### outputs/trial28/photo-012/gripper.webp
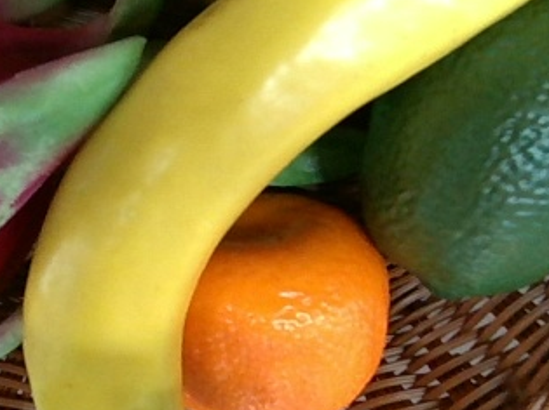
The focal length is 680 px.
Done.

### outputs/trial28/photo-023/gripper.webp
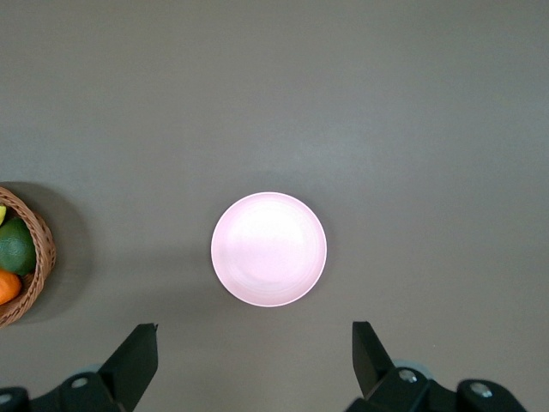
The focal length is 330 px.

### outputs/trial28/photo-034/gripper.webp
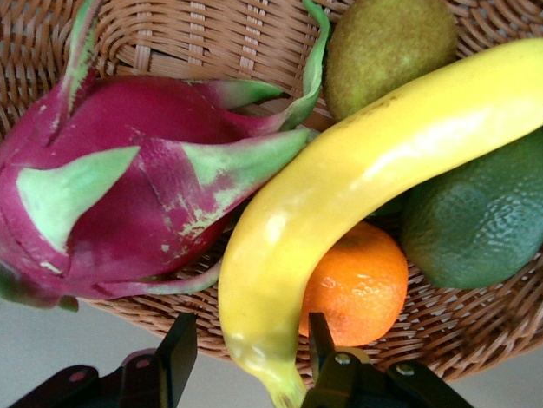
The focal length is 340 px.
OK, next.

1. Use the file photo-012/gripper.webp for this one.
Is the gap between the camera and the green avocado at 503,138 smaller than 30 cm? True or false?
true
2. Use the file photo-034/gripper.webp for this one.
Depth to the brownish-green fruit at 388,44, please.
roughly 14.5 cm
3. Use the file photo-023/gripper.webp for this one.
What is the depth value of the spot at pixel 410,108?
roughly 57.7 cm
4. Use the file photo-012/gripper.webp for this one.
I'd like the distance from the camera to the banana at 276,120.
roughly 14.3 cm
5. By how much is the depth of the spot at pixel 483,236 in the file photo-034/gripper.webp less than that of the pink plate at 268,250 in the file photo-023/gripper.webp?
43.6 cm
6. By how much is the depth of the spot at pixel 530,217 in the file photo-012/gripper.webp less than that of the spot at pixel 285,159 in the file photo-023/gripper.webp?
41.1 cm
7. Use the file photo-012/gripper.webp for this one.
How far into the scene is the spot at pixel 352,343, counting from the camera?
roughly 18.0 cm
